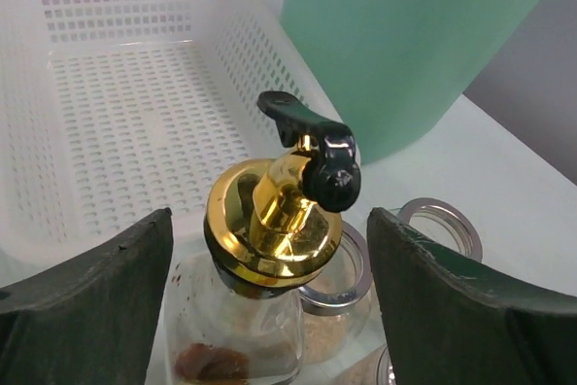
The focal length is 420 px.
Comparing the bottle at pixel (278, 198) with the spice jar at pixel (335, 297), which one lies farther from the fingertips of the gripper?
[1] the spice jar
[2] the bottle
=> 1
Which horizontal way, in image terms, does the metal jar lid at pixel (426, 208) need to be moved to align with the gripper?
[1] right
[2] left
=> 2
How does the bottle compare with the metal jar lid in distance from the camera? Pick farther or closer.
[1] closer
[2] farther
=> 1
